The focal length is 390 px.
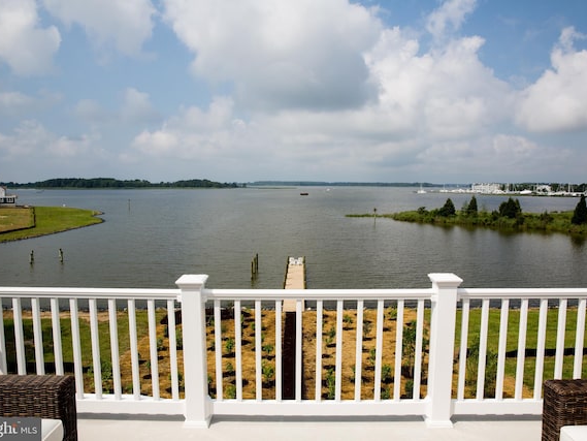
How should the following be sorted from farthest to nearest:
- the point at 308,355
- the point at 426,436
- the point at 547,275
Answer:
the point at 547,275, the point at 308,355, the point at 426,436

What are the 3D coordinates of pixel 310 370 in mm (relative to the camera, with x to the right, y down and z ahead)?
(365, 3275, 8478)

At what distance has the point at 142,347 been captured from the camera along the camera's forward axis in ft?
32.8

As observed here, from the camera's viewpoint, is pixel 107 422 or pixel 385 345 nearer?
pixel 107 422

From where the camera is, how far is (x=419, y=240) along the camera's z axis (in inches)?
1429

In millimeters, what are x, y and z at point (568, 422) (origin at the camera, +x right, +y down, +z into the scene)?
(1405, 1032, 1952)

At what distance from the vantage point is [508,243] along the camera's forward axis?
115 feet

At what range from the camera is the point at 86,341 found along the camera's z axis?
10.2 meters

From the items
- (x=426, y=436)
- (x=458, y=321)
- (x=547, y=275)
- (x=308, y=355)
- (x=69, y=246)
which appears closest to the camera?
(x=426, y=436)

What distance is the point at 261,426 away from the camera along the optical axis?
2.73m

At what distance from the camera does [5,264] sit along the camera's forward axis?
25.2 meters

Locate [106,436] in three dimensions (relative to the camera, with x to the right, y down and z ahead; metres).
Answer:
(-1.26, 1.46, 2.65)

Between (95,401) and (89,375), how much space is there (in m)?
5.86

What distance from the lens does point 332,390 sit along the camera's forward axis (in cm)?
708

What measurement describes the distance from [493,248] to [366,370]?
28144 millimetres

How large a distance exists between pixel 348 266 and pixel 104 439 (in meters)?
22.0

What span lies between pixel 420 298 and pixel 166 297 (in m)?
1.76

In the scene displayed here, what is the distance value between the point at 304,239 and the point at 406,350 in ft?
85.1

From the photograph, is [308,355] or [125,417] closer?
[125,417]

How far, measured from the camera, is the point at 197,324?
2619 millimetres

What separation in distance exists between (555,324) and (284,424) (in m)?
12.2

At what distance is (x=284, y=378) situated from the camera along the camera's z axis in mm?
7628
